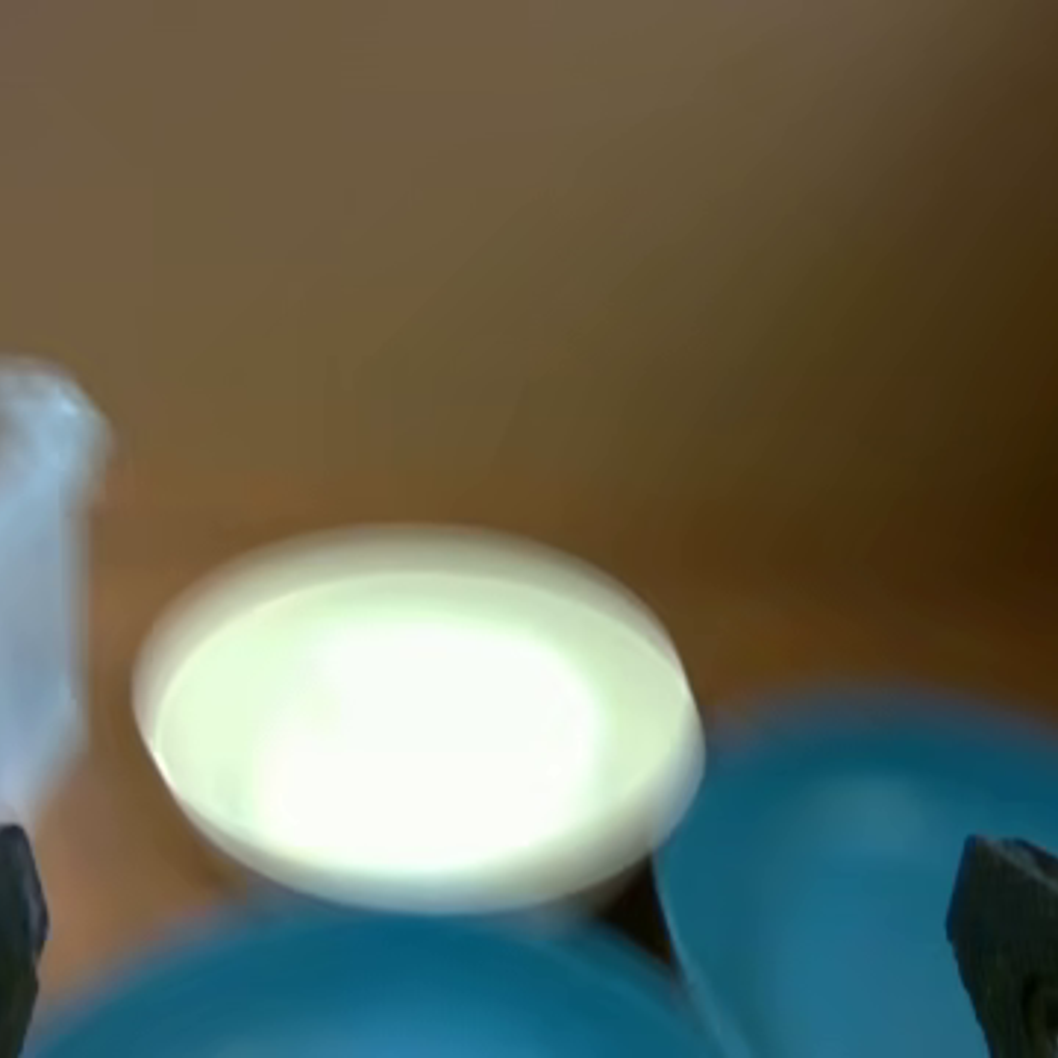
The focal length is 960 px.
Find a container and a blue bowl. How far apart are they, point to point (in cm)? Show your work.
Container: pixel (421, 718), depth ≈ 40.6 cm
Blue bowl: pixel (304, 983), depth ≈ 26.1 cm
Gap in the image plane ≈ 4.7 cm
Depth gap = 40.6 − 26.1 = 14.5 cm
Straight-line distance = √(gap in the image plane² + depth gap²) = √(4.7² + 14.5²) = 15.2 cm
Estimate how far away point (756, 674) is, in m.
0.454
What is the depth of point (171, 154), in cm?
52.8
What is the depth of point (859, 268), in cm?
58.5
